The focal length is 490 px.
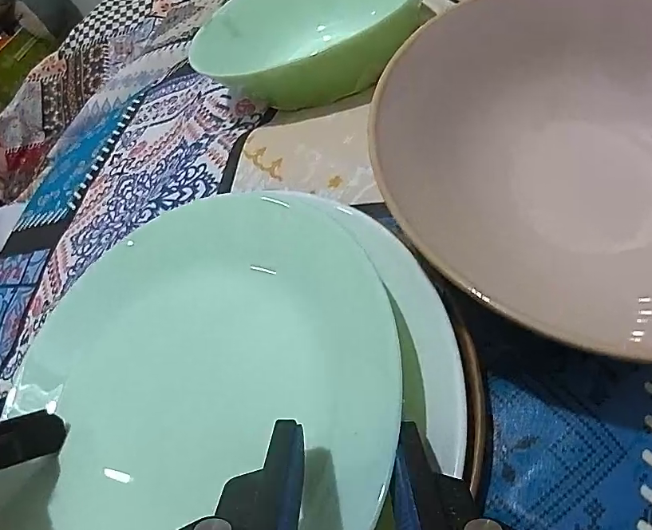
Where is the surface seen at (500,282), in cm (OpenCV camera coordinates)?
(4.7, 0.4, 12.7)

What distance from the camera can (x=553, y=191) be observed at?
0.564ft

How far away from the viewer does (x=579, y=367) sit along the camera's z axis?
0.130 meters

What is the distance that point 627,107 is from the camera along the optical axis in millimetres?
165

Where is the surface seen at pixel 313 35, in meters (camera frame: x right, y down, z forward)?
(-0.009, -0.159, 0.316)

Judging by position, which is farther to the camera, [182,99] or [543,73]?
[182,99]

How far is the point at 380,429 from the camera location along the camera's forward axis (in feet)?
0.371

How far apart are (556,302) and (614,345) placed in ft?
0.102

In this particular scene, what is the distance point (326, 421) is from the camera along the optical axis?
12.4 centimetres

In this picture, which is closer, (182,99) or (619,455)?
(619,455)

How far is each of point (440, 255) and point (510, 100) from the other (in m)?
0.099

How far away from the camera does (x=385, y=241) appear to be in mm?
153

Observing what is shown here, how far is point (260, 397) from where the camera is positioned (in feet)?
0.462

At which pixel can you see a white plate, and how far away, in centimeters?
[432, 341], 12.8 centimeters

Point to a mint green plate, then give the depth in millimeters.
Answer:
(209,349), 158 millimeters

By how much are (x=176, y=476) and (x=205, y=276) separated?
72 mm

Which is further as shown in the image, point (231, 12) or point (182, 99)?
point (182, 99)

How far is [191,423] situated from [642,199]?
6.97 inches

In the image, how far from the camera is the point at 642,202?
0.509 ft

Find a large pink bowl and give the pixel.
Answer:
(600,165)

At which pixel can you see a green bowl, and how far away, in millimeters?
[313,21], 313 millimeters
